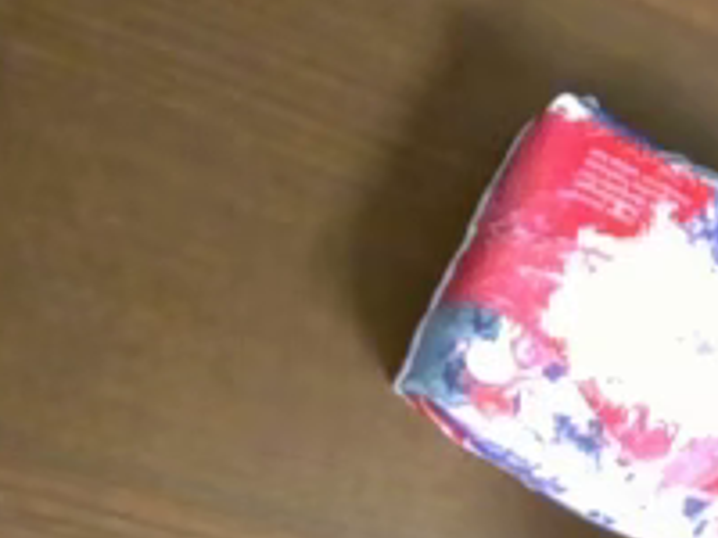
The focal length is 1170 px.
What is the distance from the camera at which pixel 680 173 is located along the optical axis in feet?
1.360

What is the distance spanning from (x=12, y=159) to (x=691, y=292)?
24.6 centimetres

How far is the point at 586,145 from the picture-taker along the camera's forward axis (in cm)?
41.0

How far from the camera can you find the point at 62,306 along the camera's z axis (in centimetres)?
42.8

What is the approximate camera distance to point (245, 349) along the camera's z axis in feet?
1.446

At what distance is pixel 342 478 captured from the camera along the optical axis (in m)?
0.447

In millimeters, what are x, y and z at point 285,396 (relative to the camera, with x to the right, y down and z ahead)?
(-29, 47, 443)

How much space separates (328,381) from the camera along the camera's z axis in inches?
17.58

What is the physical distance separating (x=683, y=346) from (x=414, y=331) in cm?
10.0

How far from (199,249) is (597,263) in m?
0.144

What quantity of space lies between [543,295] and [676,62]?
134 mm

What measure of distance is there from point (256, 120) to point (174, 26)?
0.157 ft

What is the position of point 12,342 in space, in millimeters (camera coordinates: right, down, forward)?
(-129, 27, 424)

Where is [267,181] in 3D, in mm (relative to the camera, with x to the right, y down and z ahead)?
(-36, -34, 443)

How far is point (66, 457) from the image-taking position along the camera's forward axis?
1.401 ft

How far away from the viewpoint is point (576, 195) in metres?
0.407

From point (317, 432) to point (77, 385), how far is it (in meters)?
0.092

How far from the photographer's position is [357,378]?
448 mm
